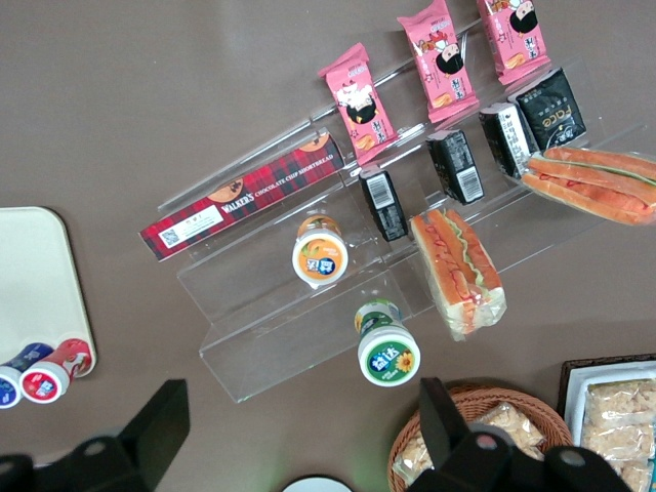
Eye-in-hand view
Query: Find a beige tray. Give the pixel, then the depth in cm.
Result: (32, 278), 57 centimetres
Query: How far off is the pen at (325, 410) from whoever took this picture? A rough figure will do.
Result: I don't see the pen anywhere in the frame.
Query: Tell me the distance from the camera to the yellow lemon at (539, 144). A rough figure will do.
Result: I'd need a view that shows the yellow lemon, and this one doesn't.
